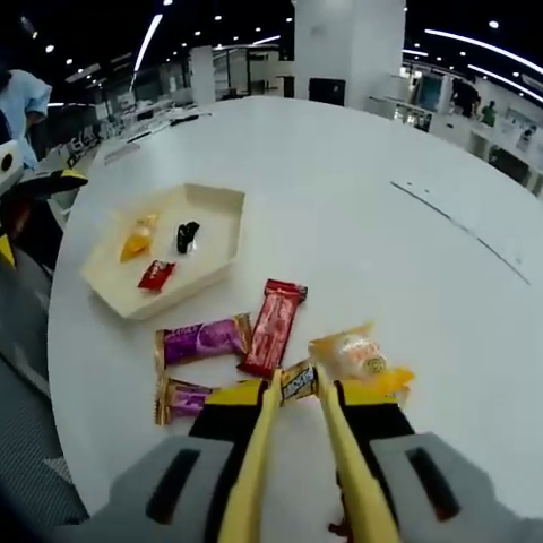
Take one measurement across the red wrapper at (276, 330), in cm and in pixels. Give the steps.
Actual size ≈ 2.7 cm
Edges: (256, 323), (288, 334)
Size in the image = √((288 - 256)² + (334 - 323)²) = 34 px
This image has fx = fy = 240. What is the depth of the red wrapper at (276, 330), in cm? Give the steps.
Distance = focal length × actual size / size in the image = 240 × 2.7 / 34 = 19.1 cm
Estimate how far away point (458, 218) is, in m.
0.314
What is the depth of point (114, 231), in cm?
24.2
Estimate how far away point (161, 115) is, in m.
0.992
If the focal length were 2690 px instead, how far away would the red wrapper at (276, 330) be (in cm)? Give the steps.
Distance = focal length × actual size / size in the image = 2690 × 2.7 / 34 = 213.6 cm
